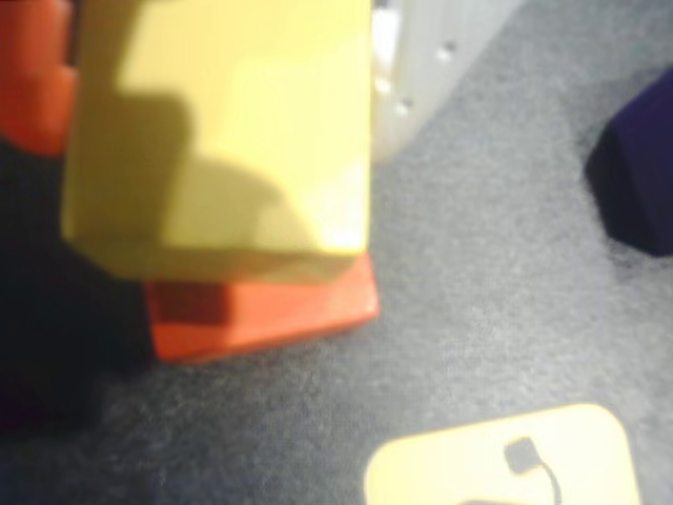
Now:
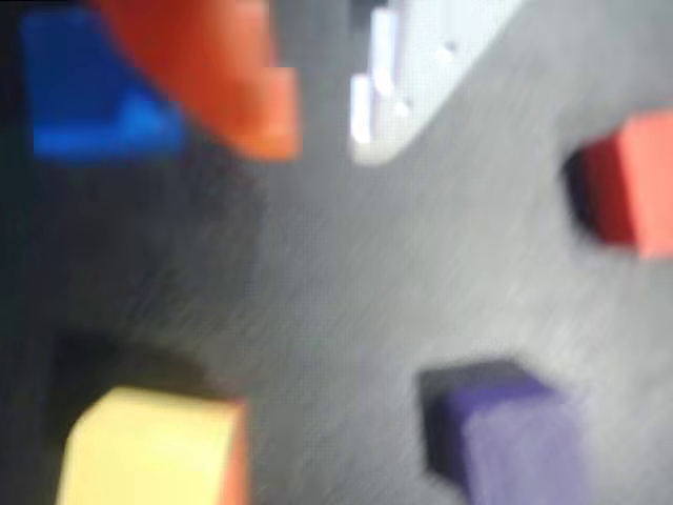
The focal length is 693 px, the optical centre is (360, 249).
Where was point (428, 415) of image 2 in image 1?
out of view
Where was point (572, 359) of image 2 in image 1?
out of view
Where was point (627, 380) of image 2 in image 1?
out of view
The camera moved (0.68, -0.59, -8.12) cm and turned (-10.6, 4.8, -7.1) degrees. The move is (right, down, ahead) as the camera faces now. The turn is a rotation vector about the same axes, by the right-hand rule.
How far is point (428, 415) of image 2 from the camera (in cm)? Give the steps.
Same point in image 1: out of view, so can't triangulate
Estimated depth ≈ 12.5 cm
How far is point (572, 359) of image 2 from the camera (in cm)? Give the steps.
Same point in image 1: out of view, so can't triangulate
Estimated depth ≈ 12.8 cm
